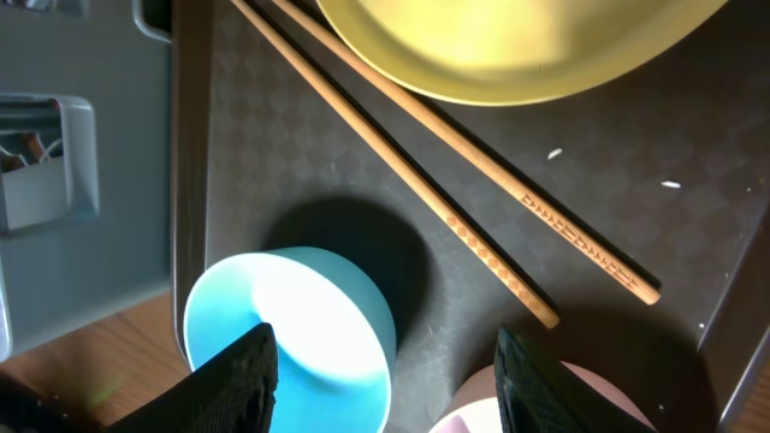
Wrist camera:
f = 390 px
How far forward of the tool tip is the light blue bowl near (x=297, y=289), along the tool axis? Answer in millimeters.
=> Roughly 123 mm.
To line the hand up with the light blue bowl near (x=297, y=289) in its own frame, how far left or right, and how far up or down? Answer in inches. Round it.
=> Go 2 in left and 3 in down.
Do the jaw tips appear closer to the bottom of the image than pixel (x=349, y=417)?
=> No.
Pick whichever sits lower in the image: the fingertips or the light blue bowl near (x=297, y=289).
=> In the image, the fingertips appear lower than the light blue bowl near (x=297, y=289).
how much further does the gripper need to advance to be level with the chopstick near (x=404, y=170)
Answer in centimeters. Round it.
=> About 11 cm, forward only.
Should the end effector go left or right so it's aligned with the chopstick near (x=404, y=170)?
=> Right, I think.
